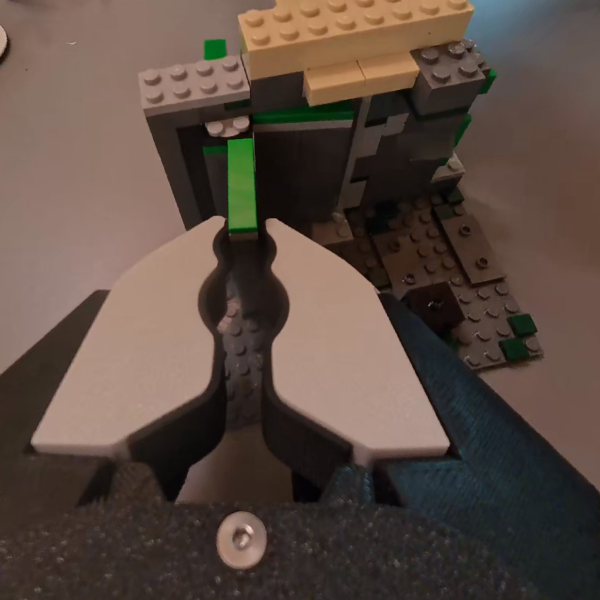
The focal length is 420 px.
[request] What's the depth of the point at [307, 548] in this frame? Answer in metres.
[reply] 0.053 metres
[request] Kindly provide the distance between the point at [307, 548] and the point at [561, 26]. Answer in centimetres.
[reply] 32.5 centimetres
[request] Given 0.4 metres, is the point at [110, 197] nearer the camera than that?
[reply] yes
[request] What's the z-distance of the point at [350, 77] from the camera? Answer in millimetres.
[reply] 114 millimetres
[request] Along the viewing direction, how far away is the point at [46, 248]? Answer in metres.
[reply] 0.182 metres
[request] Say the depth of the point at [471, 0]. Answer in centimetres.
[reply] 26.4 centimetres
